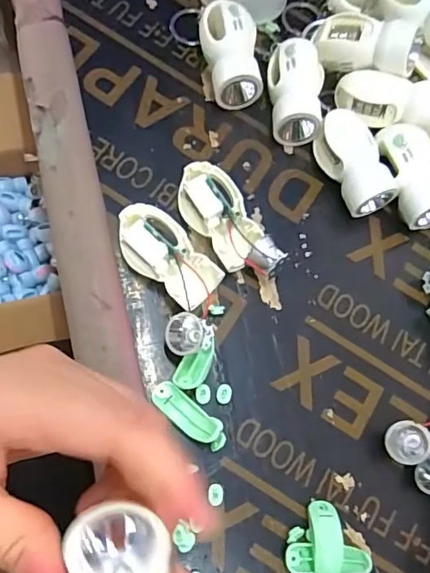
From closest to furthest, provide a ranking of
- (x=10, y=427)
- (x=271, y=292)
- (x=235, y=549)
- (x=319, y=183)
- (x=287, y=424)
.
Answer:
(x=10, y=427)
(x=235, y=549)
(x=287, y=424)
(x=271, y=292)
(x=319, y=183)

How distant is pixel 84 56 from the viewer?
0.340m

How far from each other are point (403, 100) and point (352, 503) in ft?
0.798

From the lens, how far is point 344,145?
1.053ft

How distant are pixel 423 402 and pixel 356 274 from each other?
87mm

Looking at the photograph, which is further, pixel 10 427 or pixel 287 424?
pixel 287 424

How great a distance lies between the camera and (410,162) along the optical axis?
31.7 cm

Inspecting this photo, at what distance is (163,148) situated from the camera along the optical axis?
32.7 centimetres

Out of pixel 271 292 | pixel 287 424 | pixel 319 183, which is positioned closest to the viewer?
pixel 287 424

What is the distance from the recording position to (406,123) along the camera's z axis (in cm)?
33.1

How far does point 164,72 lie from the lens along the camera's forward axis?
0.347 meters

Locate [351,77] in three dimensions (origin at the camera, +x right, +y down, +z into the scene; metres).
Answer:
(0.086, -0.130, 0.341)

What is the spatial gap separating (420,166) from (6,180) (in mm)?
839

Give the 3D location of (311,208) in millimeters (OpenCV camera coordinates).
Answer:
(61, -47, 327)

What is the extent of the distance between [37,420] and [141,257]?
5.85 inches

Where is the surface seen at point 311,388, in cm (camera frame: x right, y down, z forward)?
(5.6, 6.0, 28.1)

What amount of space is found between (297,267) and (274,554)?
166mm

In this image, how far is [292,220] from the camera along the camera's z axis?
32.1 centimetres

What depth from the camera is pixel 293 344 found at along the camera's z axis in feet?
0.951

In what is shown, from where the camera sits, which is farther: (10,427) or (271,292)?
(271,292)

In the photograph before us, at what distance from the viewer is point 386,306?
31.0 centimetres

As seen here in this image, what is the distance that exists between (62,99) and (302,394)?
0.227 meters

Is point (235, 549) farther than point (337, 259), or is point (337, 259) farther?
point (337, 259)
